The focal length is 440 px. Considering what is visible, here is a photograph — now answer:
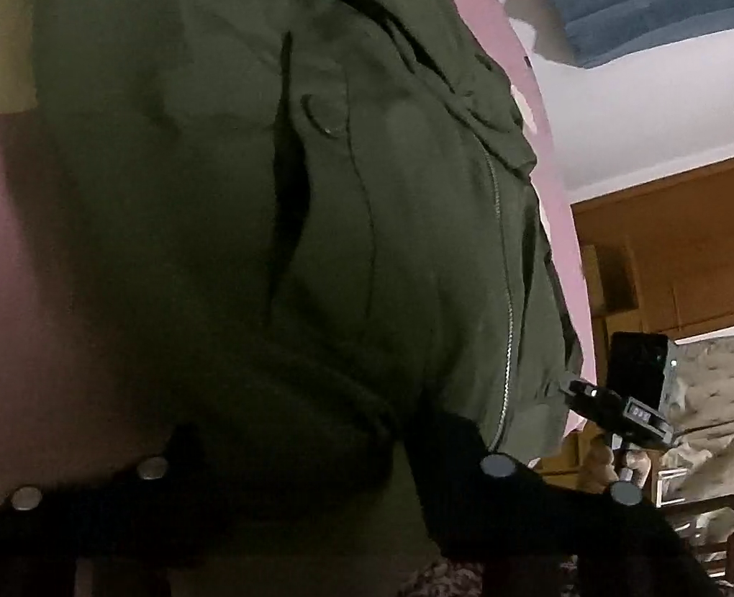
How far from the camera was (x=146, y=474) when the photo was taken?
75 millimetres

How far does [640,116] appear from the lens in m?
1.501

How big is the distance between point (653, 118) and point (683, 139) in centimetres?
34.6

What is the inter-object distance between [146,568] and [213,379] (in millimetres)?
56

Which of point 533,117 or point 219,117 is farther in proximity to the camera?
point 533,117

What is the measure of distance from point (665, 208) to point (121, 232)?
2480mm

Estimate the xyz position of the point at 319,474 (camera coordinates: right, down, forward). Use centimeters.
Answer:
(-1.2, 4.9, 11.5)

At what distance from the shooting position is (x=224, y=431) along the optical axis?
107 mm

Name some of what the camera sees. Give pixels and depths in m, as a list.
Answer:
- green jacket (293, 165): 0.125 m

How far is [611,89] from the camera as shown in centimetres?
134.4

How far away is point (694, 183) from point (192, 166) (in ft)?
8.315

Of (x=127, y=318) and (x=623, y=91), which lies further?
(x=623, y=91)

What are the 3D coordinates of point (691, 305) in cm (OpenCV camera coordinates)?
(163.2, 6.5, 177.2)

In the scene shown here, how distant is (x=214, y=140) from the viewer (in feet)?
0.345

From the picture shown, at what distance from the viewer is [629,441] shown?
38.1 centimetres

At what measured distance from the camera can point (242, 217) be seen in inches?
4.33

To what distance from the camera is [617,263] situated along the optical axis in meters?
1.942

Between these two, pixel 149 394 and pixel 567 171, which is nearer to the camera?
pixel 149 394
